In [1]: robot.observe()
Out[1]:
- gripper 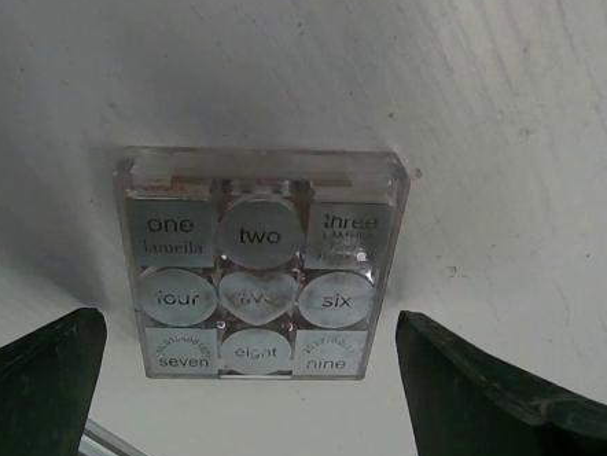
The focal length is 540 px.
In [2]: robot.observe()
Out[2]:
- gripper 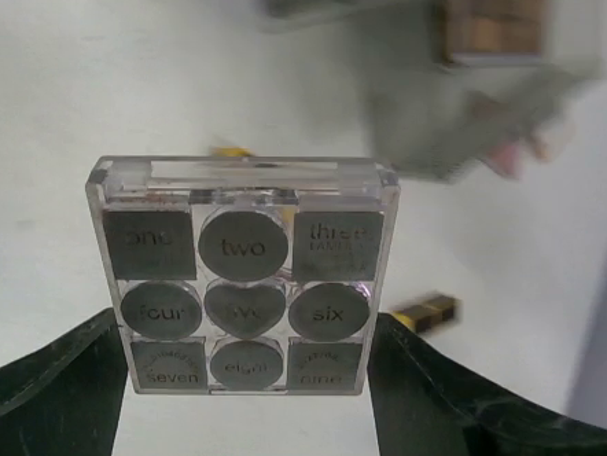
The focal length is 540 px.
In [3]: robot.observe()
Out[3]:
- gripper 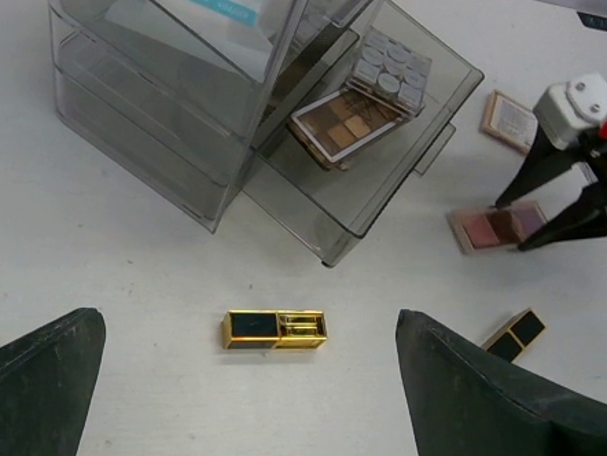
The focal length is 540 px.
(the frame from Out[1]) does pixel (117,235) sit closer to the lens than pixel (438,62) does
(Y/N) N
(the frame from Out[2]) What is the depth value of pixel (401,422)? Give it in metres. around 0.105 meters
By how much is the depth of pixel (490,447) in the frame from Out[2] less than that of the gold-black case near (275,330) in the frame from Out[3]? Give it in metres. 0.324 meters
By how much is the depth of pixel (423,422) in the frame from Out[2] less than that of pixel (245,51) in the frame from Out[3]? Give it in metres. 0.241 meters
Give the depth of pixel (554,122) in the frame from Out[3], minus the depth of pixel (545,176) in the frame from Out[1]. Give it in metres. 0.262 meters
